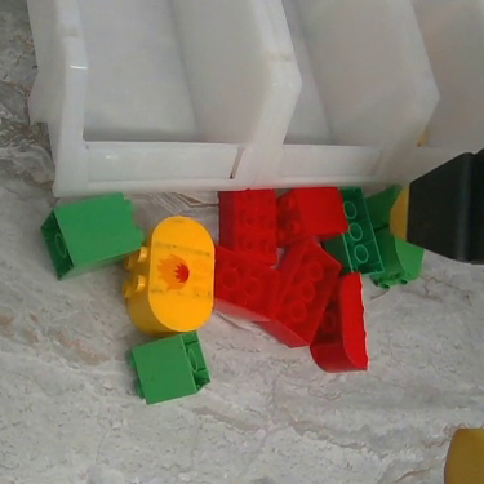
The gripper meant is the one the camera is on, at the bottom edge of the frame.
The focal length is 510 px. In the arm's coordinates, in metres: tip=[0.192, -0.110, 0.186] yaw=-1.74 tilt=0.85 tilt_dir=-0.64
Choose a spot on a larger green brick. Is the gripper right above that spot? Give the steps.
Larger green brick: at (354, 249)
Spot straight below the gripper: (23, 433)
Error right in the picture ≈ 0.200 m
Error up in the picture ≈ 0.116 m
Picture right, in the arm's axes = (cos(yaw), sin(yaw)) = (cos(-1.74), sin(-1.74)) = (-0.168, -0.986)
Picture up, in the arm's axes = (-sin(yaw), cos(yaw)) = (0.986, -0.168)
Move = error right × picture right + error up × picture up = 0.200 × (-0.168, -0.986) + 0.116 × (0.986, -0.168) = (0.081, -0.217) m
Goal = tip + move = (0.192, -0.110) + (0.081, -0.217) = (0.273, -0.327) m
Distance to move = √(0.081² + (-0.217)²) = 0.232 m
Lined up (within 0.02 m)? 0.232 ≥ 0.02, so no
